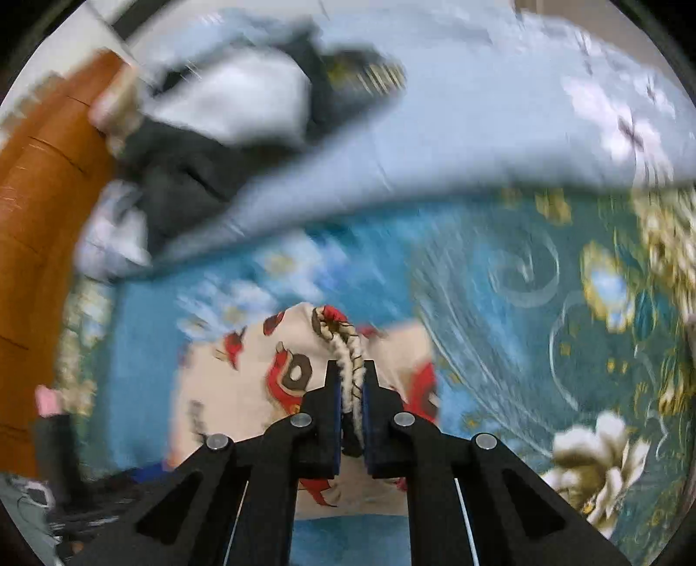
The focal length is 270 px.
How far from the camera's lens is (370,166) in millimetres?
229

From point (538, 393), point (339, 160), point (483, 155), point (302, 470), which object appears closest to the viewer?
point (302, 470)

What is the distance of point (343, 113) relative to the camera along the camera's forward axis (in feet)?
0.787

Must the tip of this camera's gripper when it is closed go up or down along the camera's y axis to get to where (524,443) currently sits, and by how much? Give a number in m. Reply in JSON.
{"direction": "down", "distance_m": 0.075}

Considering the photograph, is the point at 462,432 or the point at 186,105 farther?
the point at 186,105

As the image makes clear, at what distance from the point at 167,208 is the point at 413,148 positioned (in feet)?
0.890

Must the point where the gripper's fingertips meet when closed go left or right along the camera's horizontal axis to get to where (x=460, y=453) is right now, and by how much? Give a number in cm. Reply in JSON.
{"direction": "right", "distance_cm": 3.4}

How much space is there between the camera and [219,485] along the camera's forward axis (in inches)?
2.04

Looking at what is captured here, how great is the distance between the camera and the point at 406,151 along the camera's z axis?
22.2cm

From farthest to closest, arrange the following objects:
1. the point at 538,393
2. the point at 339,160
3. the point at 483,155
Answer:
the point at 339,160, the point at 483,155, the point at 538,393

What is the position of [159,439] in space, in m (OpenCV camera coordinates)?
(-0.252, 0.188, 0.261)

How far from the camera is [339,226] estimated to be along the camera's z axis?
265 mm

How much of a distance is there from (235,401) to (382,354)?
0.124 meters

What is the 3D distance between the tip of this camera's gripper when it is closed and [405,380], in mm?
70

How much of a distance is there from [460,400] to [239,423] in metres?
0.172

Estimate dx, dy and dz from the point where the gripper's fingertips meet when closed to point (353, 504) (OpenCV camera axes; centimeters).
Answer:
(0.4, 9.8, 1.0)

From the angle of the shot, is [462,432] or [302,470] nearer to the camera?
[302,470]

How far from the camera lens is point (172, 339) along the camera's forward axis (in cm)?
29.9

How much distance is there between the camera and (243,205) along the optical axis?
263 mm

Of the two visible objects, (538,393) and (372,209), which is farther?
(372,209)

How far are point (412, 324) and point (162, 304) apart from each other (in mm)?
339

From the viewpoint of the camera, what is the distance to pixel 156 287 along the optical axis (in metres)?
0.341

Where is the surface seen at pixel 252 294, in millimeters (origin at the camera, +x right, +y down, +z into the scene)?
(-100, -5, 277)

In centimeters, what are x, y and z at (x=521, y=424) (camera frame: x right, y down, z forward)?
(13.6, 9.7, 15.9)

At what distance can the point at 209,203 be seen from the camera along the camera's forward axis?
243 millimetres

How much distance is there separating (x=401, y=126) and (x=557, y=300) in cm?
22.4

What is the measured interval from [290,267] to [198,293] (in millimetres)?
138
